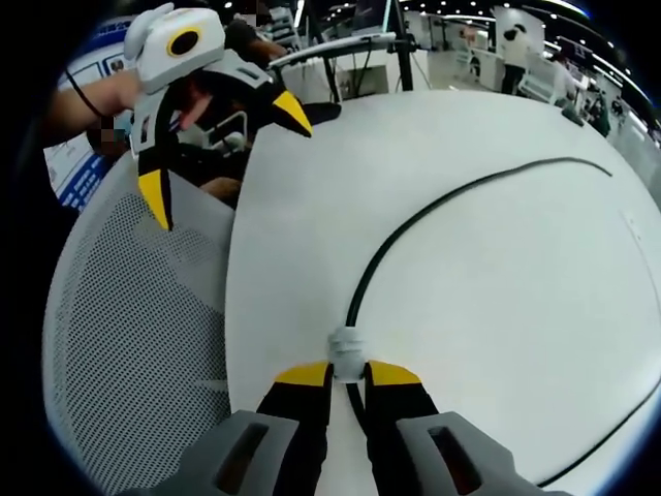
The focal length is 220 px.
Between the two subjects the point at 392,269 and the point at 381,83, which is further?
the point at 381,83

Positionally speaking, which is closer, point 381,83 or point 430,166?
point 430,166

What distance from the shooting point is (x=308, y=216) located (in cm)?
21.0

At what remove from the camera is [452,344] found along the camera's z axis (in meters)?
0.123

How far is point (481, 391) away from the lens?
3.92 inches

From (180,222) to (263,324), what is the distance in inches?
5.70

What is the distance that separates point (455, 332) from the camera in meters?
0.127

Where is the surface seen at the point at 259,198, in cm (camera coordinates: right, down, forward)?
(-9.8, -7.0, 24.6)

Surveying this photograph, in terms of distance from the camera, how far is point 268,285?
0.582 ft

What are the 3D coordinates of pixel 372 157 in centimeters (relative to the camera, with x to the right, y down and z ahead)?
(3.9, -12.0, 24.4)

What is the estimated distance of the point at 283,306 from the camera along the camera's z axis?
16.4 cm

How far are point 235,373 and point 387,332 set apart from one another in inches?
4.75

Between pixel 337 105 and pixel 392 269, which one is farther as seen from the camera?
pixel 337 105

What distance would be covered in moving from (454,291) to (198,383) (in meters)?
0.225

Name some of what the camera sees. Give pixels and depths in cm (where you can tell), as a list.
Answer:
- cable (413, 219)
- gland (345, 350): 11.4 cm

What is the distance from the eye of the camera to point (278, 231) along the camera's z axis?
0.683 feet

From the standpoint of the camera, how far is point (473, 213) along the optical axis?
173 mm
